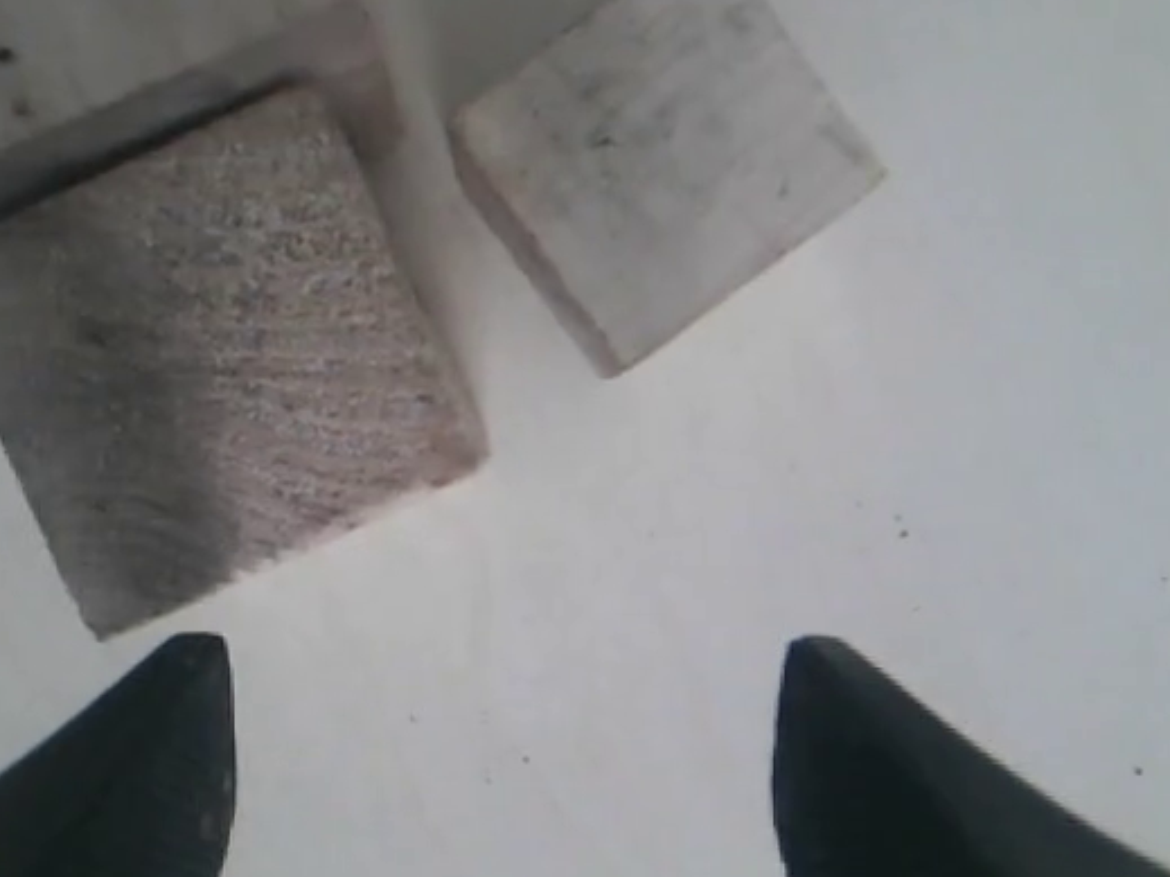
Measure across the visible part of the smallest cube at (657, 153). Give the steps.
Real span: about 3.5 cm
Edges: (568, 31), (749, 278)
Apparent span = sqrt((749 - 568)^2 + (278 - 31)^2) = 306 px
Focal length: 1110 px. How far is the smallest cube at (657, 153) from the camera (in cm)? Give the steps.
Depth = focal length * real span / apparent span = 1110 * 3.5 / 306 = 12.7 cm
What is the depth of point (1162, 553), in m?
0.170
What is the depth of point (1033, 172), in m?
0.169
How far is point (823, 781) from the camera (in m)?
0.104
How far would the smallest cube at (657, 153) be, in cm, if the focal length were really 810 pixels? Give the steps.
Depth = focal length * real span / apparent span = 810 * 3.5 / 306 = 9.3 cm
